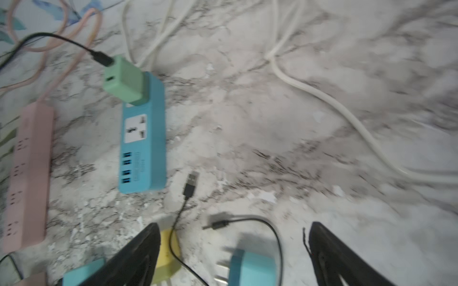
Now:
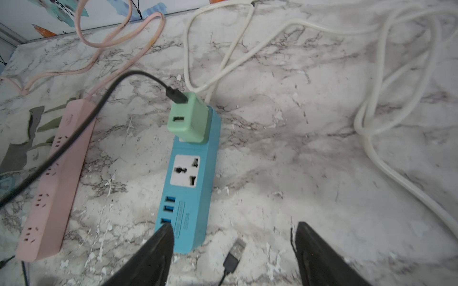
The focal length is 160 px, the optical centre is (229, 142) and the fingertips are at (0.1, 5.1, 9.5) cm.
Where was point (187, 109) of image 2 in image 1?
[116, 68]
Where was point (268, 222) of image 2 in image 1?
[213, 151]
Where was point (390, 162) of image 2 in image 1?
[294, 76]
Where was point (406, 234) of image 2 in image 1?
[310, 124]
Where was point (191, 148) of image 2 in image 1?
[138, 109]
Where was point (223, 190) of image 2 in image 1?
[175, 140]
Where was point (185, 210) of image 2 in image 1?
[141, 158]
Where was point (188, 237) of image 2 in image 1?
[146, 176]
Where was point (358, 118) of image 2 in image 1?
[266, 49]
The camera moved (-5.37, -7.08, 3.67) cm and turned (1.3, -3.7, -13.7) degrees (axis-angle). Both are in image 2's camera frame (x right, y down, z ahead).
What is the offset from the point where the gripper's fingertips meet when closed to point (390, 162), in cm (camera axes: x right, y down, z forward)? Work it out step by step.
Match in image 1: (294, 76)
Lens distortion: small
With the camera's turn undone = (294, 76) rotated by (-1.3, 3.7, 13.7) degrees = (320, 97)
Parallax in x = 320 - 390 = -70 px
Pixels from centre = 320 - 229 = 91 px
Depth = (focal length * move right - pixels from centre * move ahead) / parallax = (160 * (-5.37) - 91 * 3.67) / (-70) = (-859.2 - 333.97) / (-70) = -1193.17 / (-70) = 17.0 cm
Right of the camera ≈ 17.0 cm
Down from the camera ≈ 2.0 cm
From the fingertips = (right, down, depth) - fingertips = (17.0, 2.0, 17.0) - (0.1, 5.1, 9.5) = (16.9, -3.1, 7.5) cm
Between the fingers? no
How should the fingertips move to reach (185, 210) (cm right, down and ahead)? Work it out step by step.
Match in image 1: (141, 158)
Lens distortion: small
With the camera's turn undone = (141, 158) rotated by (-1.3, 3.7, 13.7) degrees = (152, 142)
Parallax in y = 142 - 210 = -68 px
Pixels from centre = 142 - 142 = 0 px
Depth = (focal length * move down - pixels from centre * move ahead) / parallax = (160 * (-7.08) - 0 * 3.67) / (-68) = (-1132.8 - 0) / (-68) = -1132.8 / (-68) = 16.7 cm
Right of the camera ≈ -4.6 cm
Down from the camera ≈ 6.6 cm
From the fingertips = (right, down, depth) - fingertips = (-4.6, 6.6, 16.7) - (0.1, 5.1, 9.5) = (-4.7, 1.5, 7.2) cm
Between the fingers? no
